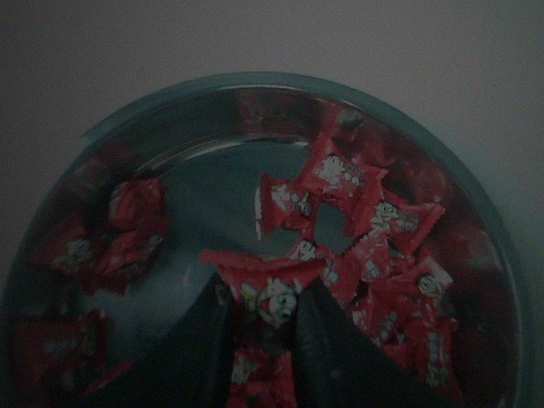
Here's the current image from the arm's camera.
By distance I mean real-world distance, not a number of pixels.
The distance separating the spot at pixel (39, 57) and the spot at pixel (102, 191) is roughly 83 millimeters.
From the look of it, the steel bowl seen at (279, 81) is 196 millimeters from the camera.
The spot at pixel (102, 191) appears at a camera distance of 211 millimeters.
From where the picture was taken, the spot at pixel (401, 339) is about 211 millimeters away.
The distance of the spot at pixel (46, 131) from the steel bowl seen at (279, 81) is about 123 millimeters.
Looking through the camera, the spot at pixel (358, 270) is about 211 millimeters away.
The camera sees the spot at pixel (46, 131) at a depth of 223 millimeters.
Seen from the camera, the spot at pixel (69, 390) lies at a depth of 198 millimeters.
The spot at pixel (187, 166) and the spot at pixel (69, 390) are 115 millimeters apart.
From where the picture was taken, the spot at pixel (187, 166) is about 225 millimeters away.
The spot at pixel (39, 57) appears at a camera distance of 227 millimeters.
